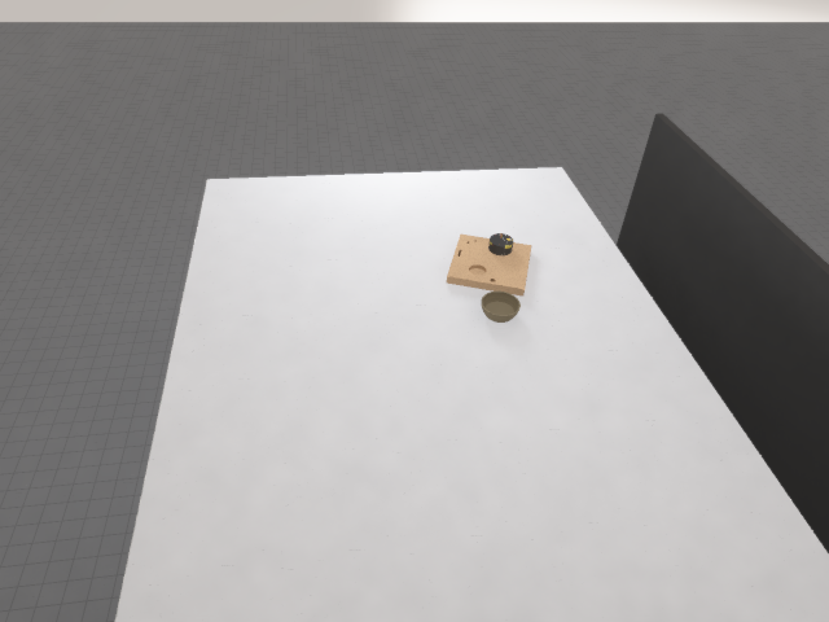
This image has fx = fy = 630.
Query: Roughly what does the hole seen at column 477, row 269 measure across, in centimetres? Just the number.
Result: 3.4
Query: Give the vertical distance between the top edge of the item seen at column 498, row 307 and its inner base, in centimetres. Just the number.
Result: 1.8
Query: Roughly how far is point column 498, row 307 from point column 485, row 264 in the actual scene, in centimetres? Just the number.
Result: 11.8
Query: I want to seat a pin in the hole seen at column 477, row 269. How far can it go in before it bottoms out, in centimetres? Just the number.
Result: 0.9
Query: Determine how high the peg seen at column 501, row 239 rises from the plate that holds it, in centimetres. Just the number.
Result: 2.2
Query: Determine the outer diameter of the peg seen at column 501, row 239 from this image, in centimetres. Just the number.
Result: 4.8
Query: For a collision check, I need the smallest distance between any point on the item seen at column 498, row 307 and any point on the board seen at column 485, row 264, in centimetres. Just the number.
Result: 2.7
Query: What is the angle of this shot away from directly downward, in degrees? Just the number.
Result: 50
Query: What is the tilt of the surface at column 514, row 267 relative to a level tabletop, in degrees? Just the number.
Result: 0
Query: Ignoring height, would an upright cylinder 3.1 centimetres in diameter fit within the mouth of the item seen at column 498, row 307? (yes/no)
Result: Yes
